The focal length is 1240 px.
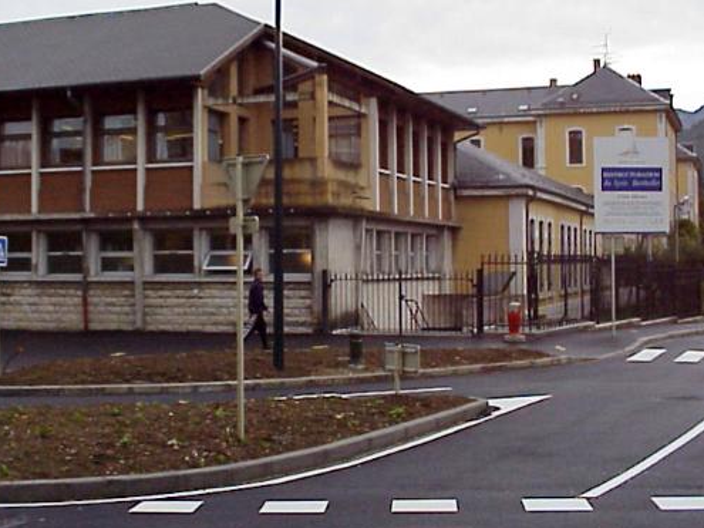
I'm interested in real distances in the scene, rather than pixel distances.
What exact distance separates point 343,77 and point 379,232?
4.91m

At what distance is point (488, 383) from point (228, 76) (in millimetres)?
15528

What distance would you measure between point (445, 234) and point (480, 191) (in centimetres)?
241

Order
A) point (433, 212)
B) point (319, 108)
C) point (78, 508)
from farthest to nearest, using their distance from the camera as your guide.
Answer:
point (433, 212)
point (319, 108)
point (78, 508)

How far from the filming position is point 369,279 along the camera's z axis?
34399 millimetres

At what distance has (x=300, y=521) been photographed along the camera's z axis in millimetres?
9813

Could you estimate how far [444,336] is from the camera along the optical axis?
1215 inches

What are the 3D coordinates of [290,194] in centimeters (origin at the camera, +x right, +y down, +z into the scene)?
(-159, -182, 3220)

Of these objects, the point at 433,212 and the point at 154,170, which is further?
the point at 433,212

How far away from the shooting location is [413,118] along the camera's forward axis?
138 feet

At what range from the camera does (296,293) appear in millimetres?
32086

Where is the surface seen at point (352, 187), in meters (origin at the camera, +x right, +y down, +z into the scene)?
(0.00, -2.10, 33.81)

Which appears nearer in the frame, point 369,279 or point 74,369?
point 74,369

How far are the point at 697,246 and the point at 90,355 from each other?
52.0 meters

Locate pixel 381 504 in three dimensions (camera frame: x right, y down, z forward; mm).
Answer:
(250, 2028, 10558)

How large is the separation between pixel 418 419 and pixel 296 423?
5.46ft

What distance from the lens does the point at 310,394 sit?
1969 centimetres

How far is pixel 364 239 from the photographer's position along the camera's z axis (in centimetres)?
3526

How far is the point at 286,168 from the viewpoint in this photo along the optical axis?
32385 millimetres

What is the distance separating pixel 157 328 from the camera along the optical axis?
1306 inches

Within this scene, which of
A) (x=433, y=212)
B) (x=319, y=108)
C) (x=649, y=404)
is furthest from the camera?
(x=433, y=212)

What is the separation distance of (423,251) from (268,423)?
2845 cm

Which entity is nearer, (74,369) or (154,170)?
(74,369)
